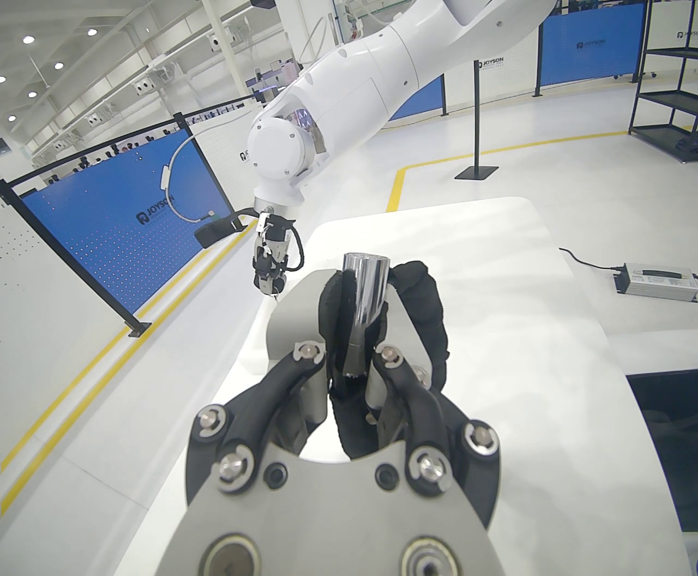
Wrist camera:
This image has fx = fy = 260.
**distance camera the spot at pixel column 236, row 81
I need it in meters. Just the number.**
4.61

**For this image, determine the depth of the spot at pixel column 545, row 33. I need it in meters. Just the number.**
3.25

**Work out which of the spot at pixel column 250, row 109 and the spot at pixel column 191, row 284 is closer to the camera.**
spot at pixel column 191, row 284

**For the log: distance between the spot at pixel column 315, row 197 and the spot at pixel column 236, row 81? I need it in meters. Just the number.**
3.54

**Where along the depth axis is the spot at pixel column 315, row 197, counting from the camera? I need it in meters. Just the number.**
3.09

